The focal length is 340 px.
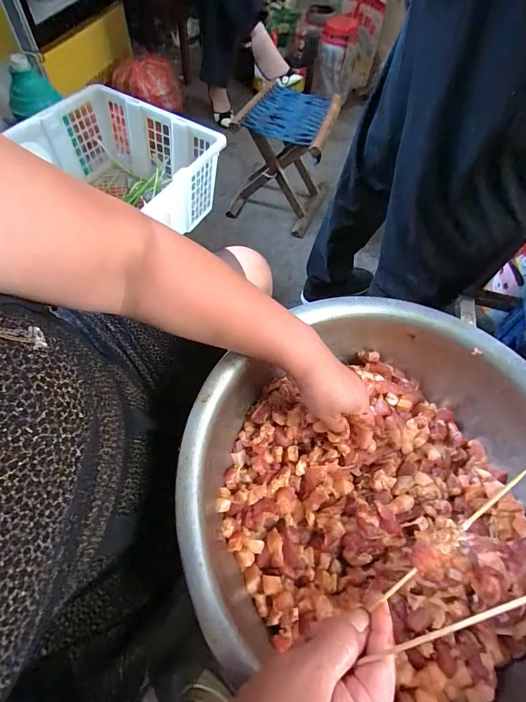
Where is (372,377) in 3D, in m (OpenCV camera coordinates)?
(0.155, 0.037, 0.489)

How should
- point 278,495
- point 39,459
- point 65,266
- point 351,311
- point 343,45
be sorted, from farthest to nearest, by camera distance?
1. point 343,45
2. point 351,311
3. point 278,495
4. point 65,266
5. point 39,459

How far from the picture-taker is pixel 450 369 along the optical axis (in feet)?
1.59

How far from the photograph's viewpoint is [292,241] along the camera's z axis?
1.12 m

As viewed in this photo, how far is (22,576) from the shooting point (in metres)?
0.18

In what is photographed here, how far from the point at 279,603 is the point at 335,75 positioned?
5.856 feet

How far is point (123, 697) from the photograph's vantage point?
294mm

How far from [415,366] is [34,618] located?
50.0cm

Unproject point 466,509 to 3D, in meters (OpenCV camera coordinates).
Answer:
(0.249, 0.194, 0.427)

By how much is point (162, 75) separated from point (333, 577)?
168.0 cm

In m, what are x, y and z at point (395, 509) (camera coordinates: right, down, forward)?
(0.155, 0.185, 0.406)

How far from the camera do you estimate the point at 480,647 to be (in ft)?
1.09

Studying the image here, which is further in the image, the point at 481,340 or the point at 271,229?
the point at 271,229

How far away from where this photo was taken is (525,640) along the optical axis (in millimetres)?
340

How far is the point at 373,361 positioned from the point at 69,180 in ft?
1.37

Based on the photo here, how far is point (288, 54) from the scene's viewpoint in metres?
1.38

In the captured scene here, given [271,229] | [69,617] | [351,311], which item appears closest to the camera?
[69,617]

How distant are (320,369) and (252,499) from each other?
0.601 feet

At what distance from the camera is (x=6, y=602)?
17.4cm

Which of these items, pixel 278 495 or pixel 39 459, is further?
pixel 278 495

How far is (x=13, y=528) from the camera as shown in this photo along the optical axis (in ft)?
0.58

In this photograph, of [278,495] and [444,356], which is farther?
[444,356]

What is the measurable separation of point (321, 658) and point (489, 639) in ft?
0.76
